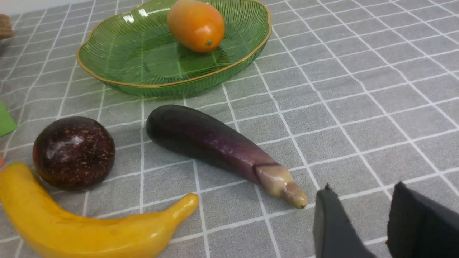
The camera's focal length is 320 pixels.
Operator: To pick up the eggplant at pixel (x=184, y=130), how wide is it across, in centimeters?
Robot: 3.3
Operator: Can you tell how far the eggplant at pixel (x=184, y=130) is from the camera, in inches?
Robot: 11.1
